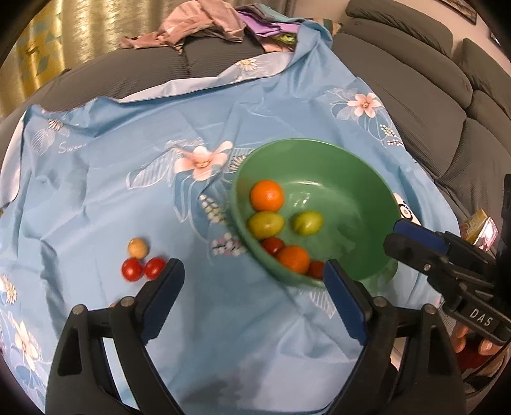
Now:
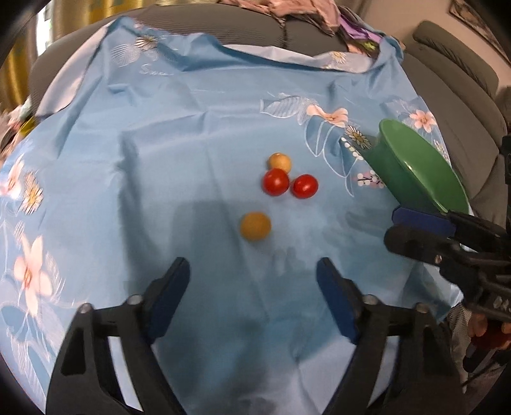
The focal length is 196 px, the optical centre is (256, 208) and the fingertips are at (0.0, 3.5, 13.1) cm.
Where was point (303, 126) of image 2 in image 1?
[171, 188]
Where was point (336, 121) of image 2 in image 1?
[207, 168]
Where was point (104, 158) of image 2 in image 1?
[36, 266]
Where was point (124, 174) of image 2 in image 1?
[46, 281]
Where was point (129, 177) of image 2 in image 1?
[49, 282]
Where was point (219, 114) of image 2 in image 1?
[95, 205]
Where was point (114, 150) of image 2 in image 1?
[39, 258]
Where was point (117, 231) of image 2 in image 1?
[50, 323]
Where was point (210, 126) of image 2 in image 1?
[93, 217]
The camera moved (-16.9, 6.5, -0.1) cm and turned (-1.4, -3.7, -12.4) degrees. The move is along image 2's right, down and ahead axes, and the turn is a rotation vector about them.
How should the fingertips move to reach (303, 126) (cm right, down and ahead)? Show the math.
Same point in image 1: (171, 188)
Lens distortion: too large to triangulate
Depth by eye ~ 27.5 cm
Right of the camera ~ 7.2 cm
Down from the camera ~ -12.6 cm
From the fingertips = (right, down, depth) - fingertips = (7.2, -12.6, 27.5) - (0.0, 3.5, 13.1) = (7.2, -16.1, 14.4) cm
If I closed now, would that point be between the fingertips? no
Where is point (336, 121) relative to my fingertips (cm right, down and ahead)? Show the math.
Same point in image 1: (207, 168)
Lens distortion: too large to triangulate
Depth by eye ~ 27.6 cm
Right of the camera ~ 12.9 cm
Down from the camera ~ -14.1 cm
From the fingertips = (right, down, depth) - fingertips = (12.9, -14.1, 27.6) - (0.0, 3.5, 13.1) = (12.9, -17.6, 14.5) cm
If I closed now, would that point be between the fingertips? no
